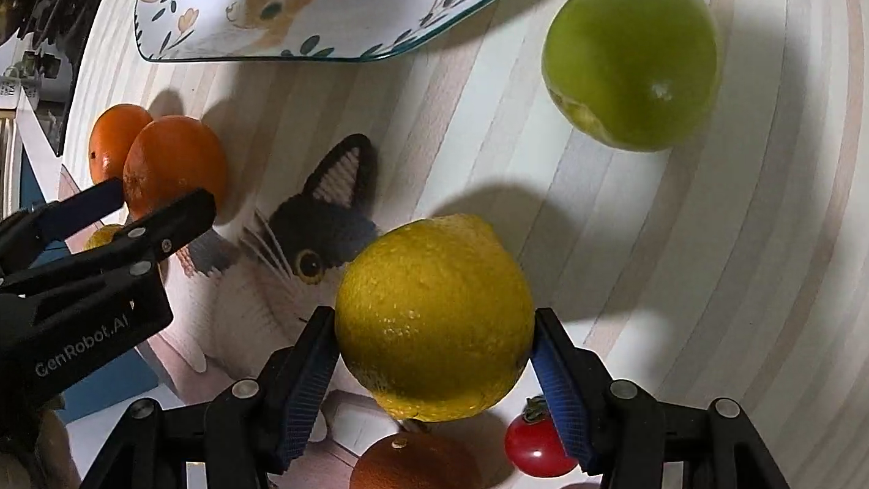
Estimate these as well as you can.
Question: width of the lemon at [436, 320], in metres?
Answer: 0.055

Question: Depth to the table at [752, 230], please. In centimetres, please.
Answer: 10.7

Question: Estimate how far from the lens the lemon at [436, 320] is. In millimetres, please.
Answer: 89

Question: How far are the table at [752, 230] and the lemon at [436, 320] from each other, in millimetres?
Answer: 125

